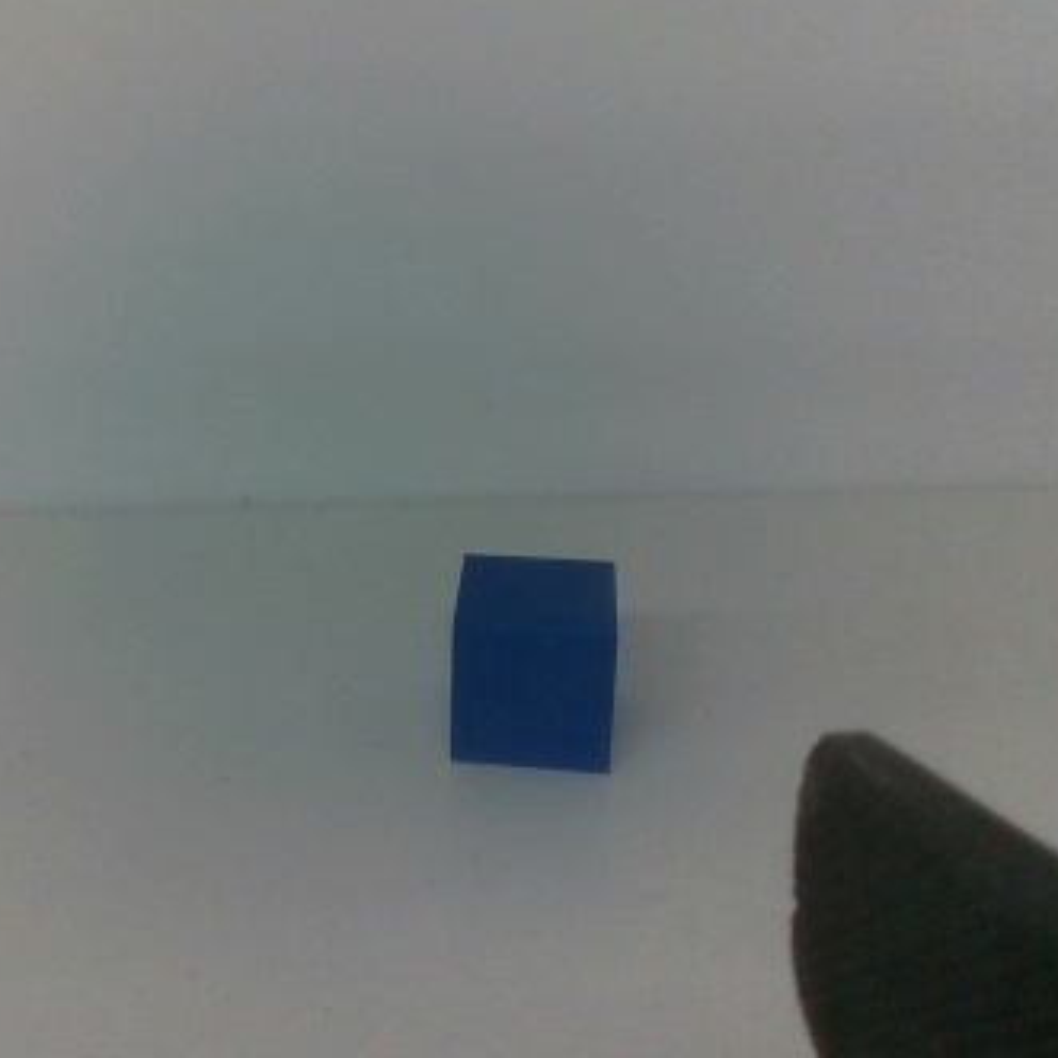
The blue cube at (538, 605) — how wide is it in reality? The blue cube at (538, 605): about 1.9 in.
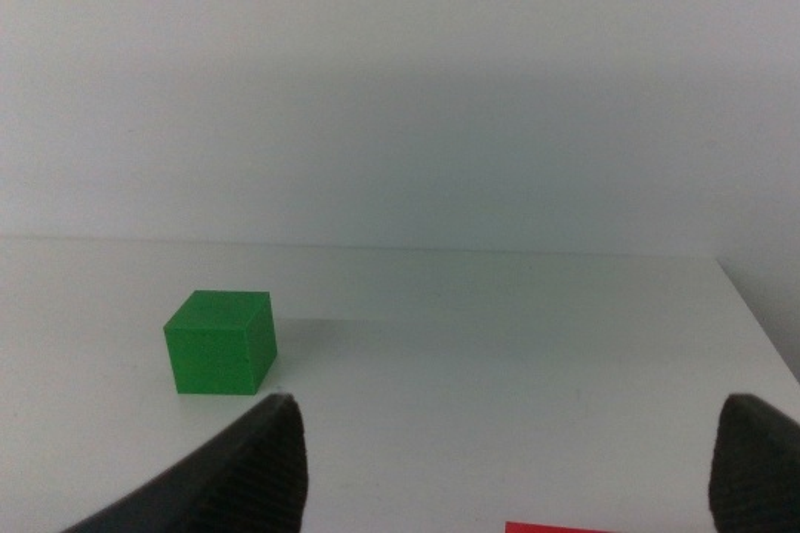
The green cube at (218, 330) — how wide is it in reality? The green cube at (218, 330): about 2.7 in.
